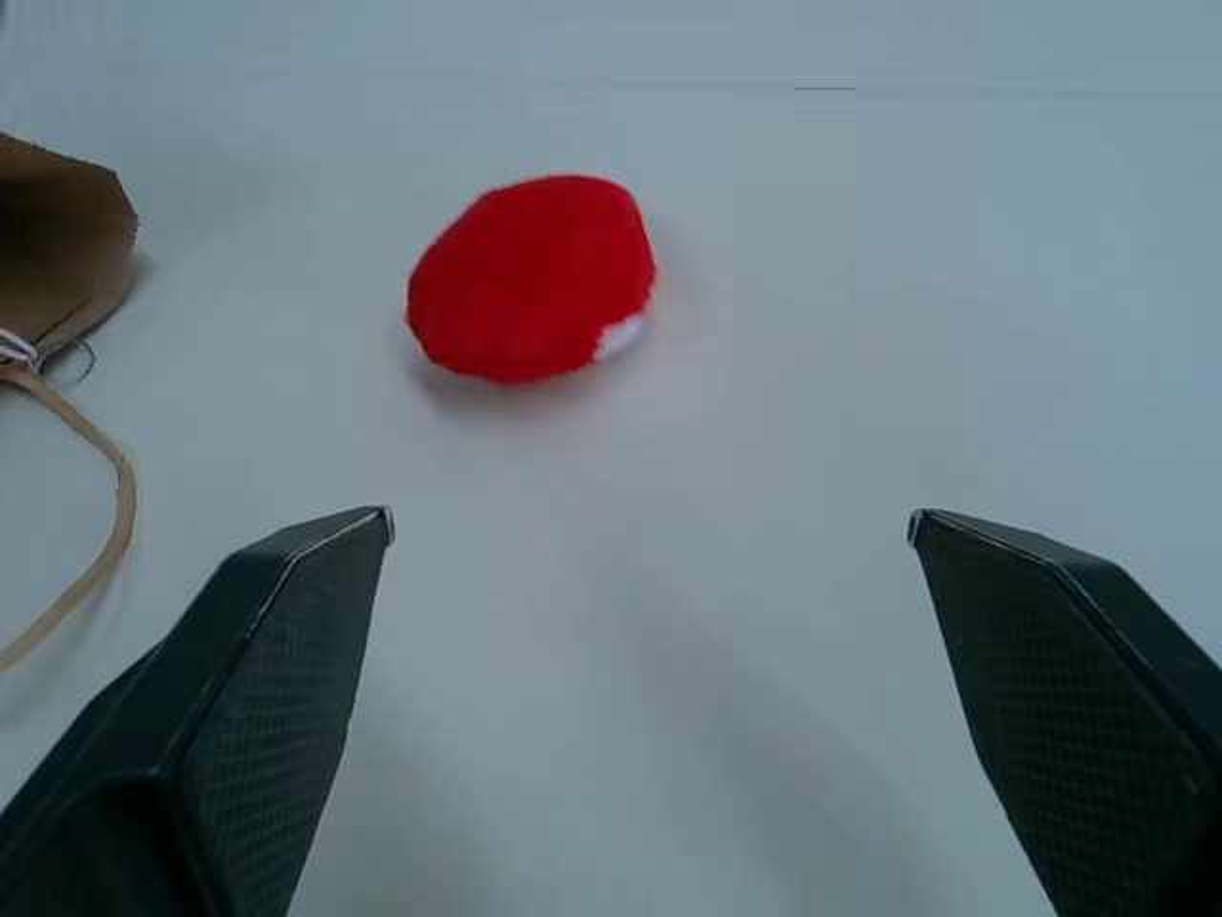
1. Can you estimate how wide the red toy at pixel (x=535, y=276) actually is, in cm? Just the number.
6.7
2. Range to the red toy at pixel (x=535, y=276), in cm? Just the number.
18.6
